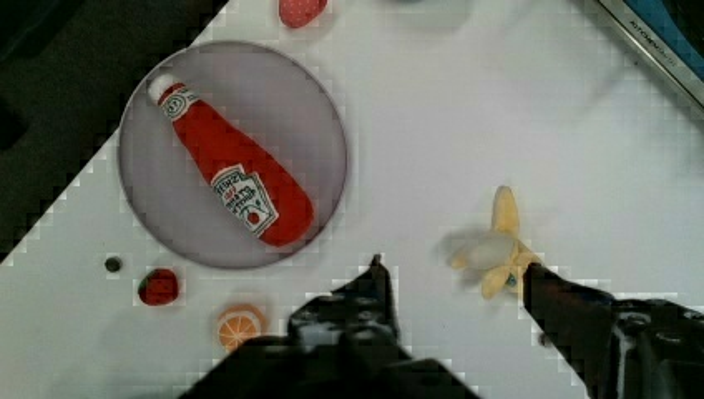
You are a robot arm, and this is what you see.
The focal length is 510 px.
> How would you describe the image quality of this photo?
The photo is low in quality, with blocky compression marks visible around the edges of objects.
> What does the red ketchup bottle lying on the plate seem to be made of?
It seems to be made of soft fabric, like a plush toy.
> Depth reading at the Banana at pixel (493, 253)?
Estimated at 57.6 centimetres.
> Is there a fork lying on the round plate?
No, there is no fork on the plate.
